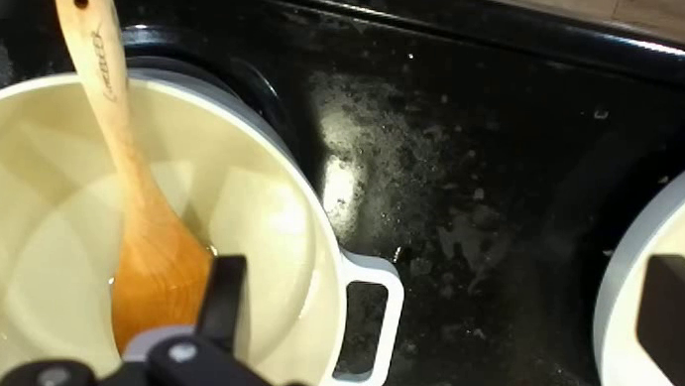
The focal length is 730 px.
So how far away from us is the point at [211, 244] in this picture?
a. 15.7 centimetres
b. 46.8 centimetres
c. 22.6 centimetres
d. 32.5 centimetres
b. 46.8 centimetres
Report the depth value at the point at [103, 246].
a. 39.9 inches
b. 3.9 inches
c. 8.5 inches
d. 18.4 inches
d. 18.4 inches
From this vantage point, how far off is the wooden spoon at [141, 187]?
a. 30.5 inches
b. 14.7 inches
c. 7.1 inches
b. 14.7 inches
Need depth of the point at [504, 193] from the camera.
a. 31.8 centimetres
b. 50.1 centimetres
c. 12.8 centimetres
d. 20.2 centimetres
b. 50.1 centimetres
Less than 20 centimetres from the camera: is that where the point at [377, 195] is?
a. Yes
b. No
b. No
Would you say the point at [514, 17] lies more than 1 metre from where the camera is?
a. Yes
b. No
b. No
